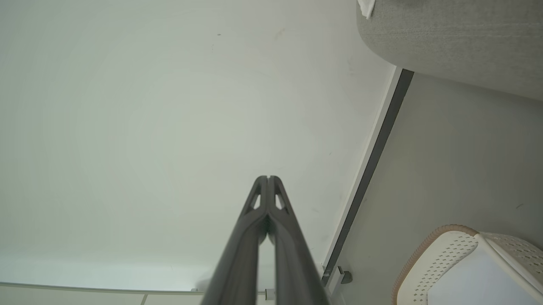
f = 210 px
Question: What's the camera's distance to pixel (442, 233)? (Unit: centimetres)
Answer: The estimated depth of pixel (442, 233) from the camera is 36.6 centimetres.

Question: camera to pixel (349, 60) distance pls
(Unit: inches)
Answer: Pixel (349, 60) sits 23.9 inches from the camera.

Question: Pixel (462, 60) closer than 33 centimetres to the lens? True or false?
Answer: True.

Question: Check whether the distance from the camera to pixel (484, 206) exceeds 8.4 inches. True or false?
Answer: True.

